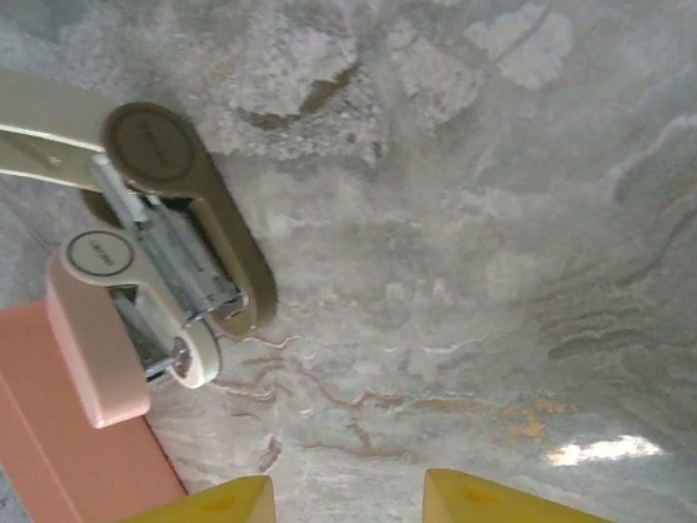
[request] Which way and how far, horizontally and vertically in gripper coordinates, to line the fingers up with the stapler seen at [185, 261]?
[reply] 42 mm left; 21 mm up.
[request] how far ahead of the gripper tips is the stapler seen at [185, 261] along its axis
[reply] 60 mm.
